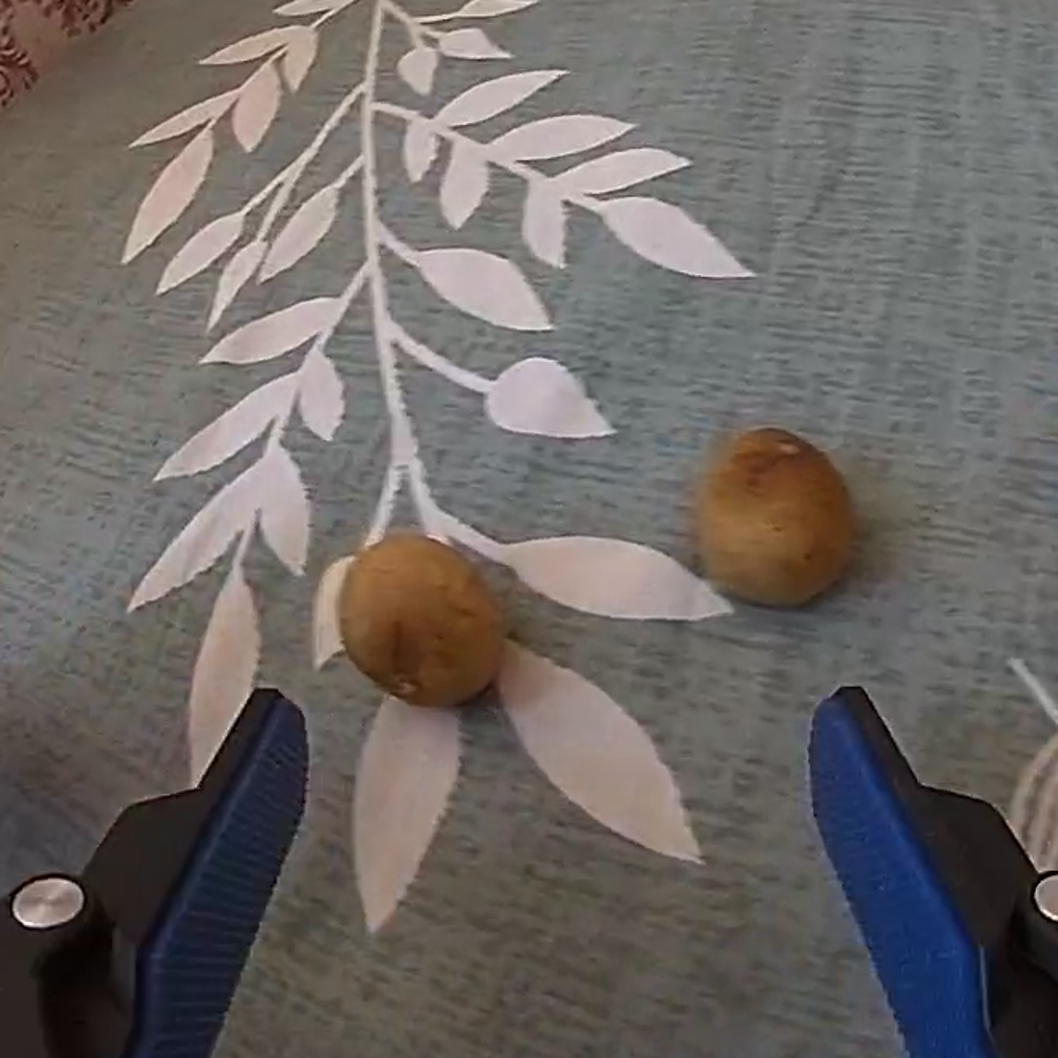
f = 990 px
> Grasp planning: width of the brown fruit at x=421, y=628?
1.2 inches
